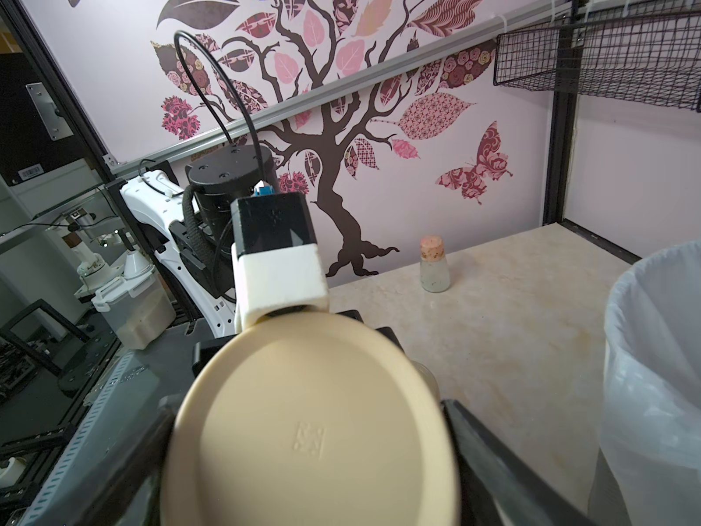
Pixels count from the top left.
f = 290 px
Right now, the lid @ (309,437) is 0.5 in from the gripper tips.
